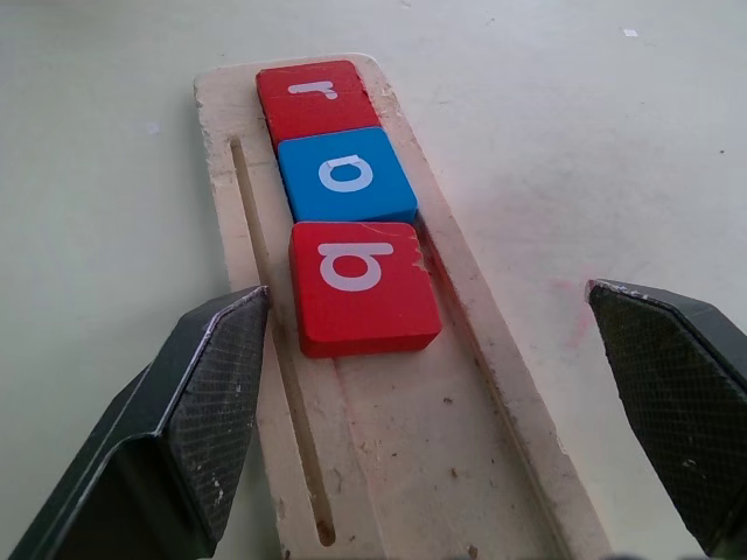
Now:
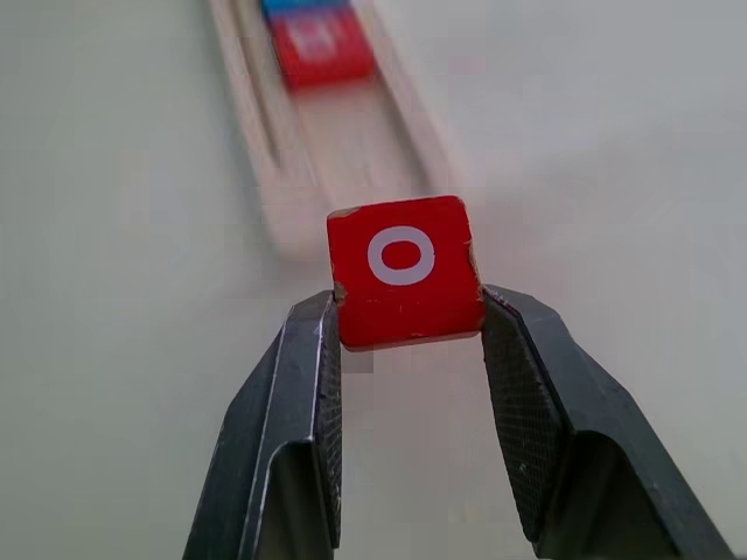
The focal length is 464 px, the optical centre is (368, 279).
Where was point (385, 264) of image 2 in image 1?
moved
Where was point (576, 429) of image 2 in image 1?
on the gripper
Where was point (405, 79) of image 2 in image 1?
[502, 322]
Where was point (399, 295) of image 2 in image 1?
moved
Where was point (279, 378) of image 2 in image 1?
on the gripper
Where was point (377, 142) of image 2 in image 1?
[478, 445]
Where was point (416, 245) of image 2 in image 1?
moved
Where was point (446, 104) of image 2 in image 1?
[563, 364]
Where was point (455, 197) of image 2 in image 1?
moved
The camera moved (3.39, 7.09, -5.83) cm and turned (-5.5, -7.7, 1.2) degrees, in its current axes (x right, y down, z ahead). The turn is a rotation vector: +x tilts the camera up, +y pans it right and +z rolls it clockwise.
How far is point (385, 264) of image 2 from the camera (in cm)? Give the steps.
In image 1: it moved, so can't triangulate
Estimated depth ≈ 10.1 cm
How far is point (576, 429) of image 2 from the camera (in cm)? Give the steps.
In image 1: it moves with the camera, so can't triangulate
Estimated depth ≈ 5.8 cm
